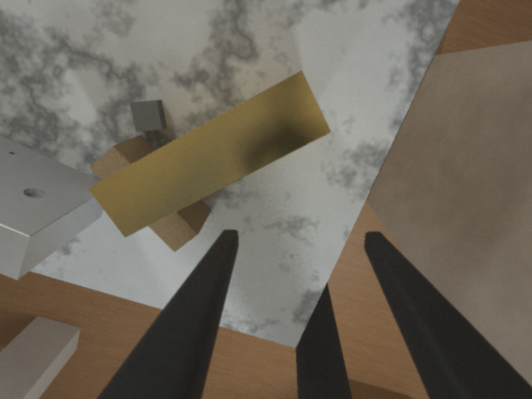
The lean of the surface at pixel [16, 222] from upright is 0 degrees.
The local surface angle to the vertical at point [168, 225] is 90 degrees.
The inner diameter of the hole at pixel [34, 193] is 0.7 in.
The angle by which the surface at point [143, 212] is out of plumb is 90 degrees.
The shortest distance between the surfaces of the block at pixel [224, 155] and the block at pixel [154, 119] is 0.6 in.
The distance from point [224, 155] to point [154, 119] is 6.4 in.
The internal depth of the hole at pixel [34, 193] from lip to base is 0.2 in.
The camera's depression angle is 69 degrees.
